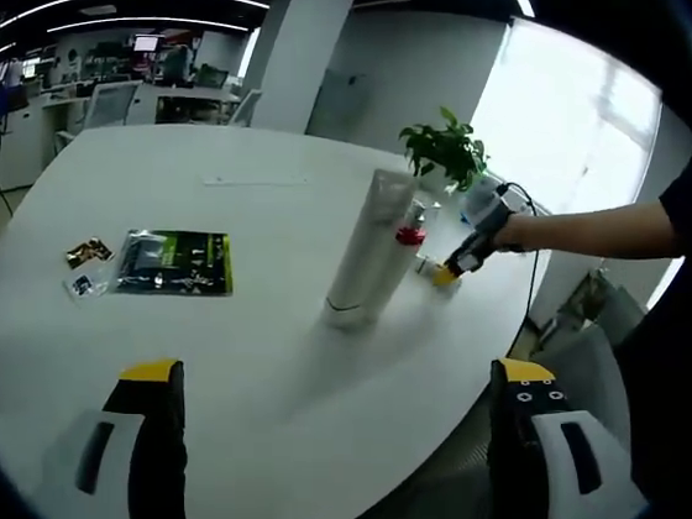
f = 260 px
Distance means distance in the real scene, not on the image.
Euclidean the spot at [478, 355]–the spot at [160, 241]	48.8 cm
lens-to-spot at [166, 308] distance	23.3 cm
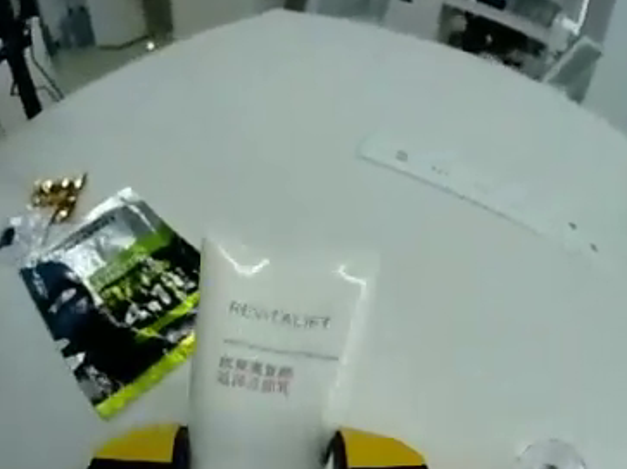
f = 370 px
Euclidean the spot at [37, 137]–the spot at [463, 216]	49.9 cm
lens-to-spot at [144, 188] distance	29.3 cm
